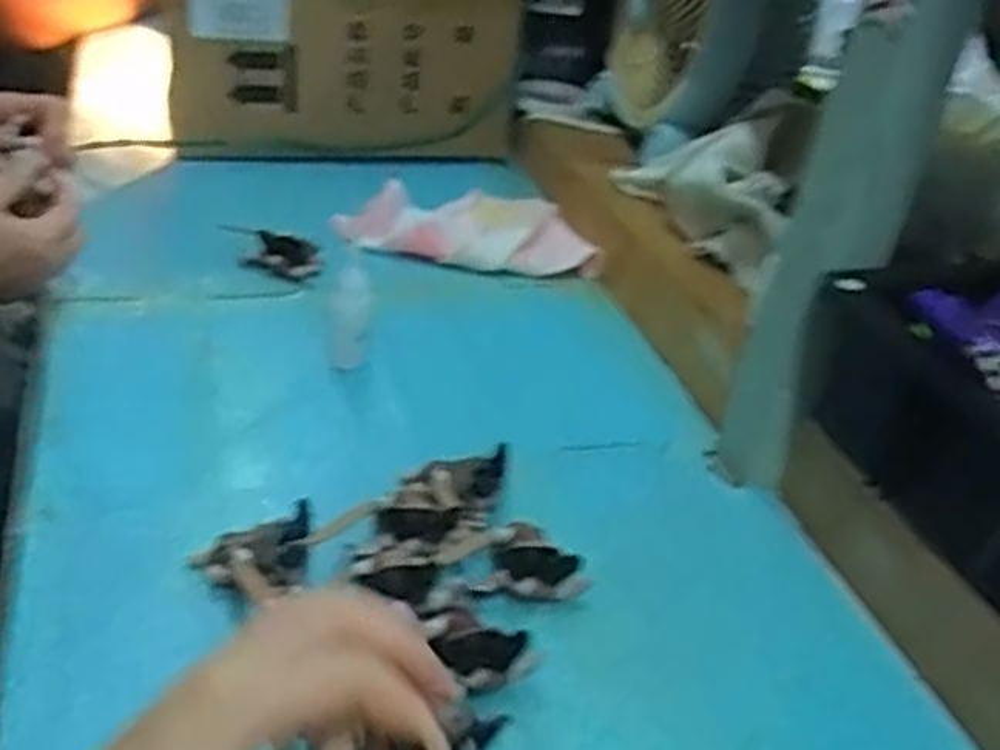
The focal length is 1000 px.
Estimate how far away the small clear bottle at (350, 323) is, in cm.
63.3
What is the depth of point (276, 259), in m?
0.732
